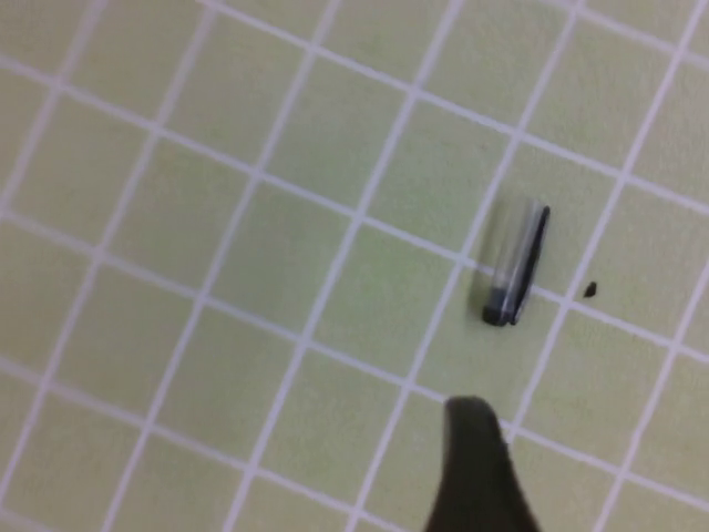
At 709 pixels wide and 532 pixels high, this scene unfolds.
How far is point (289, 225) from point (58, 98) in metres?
0.097

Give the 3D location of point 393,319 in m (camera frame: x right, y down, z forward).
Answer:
(0.016, 0.014, 0.246)

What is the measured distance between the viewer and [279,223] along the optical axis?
24.7 cm

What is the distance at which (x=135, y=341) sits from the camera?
24.9cm

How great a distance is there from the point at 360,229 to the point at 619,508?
5.33 inches

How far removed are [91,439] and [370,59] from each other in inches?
6.85

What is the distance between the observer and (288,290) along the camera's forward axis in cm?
24.6

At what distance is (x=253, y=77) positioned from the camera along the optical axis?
0.813ft

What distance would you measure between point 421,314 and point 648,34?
12.8 cm

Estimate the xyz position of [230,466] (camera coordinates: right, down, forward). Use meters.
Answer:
(-0.044, 0.068, 0.248)

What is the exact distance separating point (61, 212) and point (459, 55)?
6.16 inches

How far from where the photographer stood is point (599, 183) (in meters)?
0.243

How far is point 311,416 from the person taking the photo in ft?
0.811

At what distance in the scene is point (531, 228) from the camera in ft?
0.795

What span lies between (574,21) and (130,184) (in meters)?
0.171

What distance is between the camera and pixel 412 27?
0.247 metres

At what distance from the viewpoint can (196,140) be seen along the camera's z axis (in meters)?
0.247

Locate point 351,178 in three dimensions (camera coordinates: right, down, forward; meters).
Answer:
(0.000, -0.038, 0.249)
